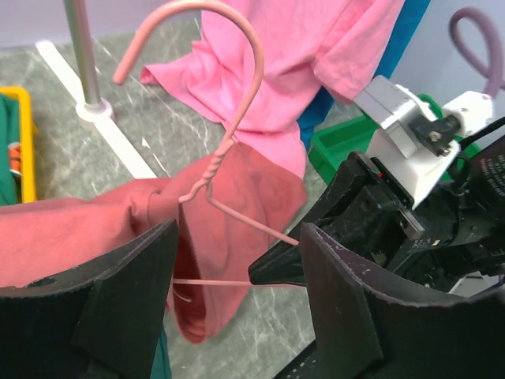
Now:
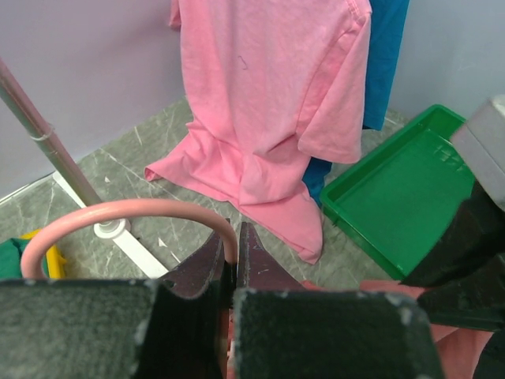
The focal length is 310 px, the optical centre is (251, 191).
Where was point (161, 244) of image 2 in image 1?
[144, 144]
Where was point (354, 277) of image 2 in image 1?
hidden
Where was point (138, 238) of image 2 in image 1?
[122, 131]
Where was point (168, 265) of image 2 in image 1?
[149, 164]
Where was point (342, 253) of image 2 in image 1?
[318, 196]
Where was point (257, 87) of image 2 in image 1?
[283, 12]
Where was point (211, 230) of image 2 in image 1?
[197, 145]
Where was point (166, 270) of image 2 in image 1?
[149, 167]
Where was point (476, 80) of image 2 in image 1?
[464, 80]
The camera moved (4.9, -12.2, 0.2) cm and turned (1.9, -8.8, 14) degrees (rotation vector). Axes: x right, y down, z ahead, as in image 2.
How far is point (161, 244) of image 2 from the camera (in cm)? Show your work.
Same point in image 1: (144, 144)
Lens distortion: small
Corrected for the turn = (144, 144) rotated by (-1.9, 8.8, -14) degrees = (188, 177)
Parallax in y = 177 - 244 = -67 px
Pixels from centre = 177 - 191 = -14 px
Depth = (focal length * move down - pixels from centre * move ahead) / parallax = (310 * (-12.2) - (-14) * 0.2) / (-67) = (-3782 - (-2.8)) / (-67) = -3779.2 / (-67) = 56.4 cm
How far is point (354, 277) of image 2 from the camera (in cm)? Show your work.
Same point in image 1: hidden, so can't triangulate
Depth by eye ≈ 52.1 cm
